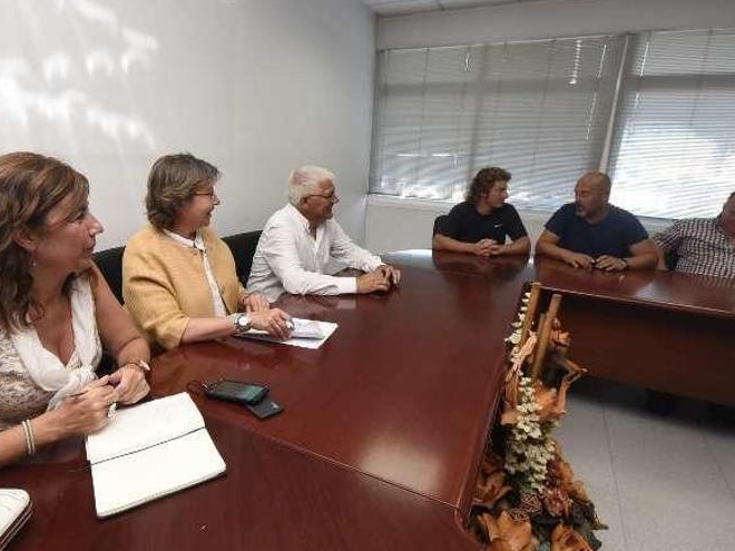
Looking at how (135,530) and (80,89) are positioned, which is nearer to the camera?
(135,530)

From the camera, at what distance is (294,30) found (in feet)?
10.6

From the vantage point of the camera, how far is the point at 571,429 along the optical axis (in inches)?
97.5

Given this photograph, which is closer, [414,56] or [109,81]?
[109,81]

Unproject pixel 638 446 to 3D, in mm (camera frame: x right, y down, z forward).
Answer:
(1354, 864, 2364)

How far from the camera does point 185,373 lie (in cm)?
113

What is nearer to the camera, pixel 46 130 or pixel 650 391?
pixel 46 130

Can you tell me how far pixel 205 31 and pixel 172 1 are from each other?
9.8 inches

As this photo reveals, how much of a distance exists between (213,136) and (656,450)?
2.95 meters

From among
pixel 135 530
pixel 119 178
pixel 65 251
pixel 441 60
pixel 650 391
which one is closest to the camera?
pixel 135 530

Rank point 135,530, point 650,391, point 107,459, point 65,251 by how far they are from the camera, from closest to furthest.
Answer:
point 135,530, point 107,459, point 65,251, point 650,391

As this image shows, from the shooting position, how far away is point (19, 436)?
2.45 ft

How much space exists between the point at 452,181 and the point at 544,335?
3.49m

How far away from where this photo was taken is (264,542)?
64cm

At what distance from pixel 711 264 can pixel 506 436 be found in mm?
2453

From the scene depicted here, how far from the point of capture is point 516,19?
414 cm

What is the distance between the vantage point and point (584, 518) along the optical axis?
1.38 m

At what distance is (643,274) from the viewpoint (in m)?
2.69

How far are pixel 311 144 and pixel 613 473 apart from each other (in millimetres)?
3011

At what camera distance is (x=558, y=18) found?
403 centimetres

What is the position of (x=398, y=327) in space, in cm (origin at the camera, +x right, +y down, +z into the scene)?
(10, 18, 155)

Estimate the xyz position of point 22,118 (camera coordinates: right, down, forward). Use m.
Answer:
(-1.37, -0.62, 1.67)

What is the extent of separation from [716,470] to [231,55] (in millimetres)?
3391
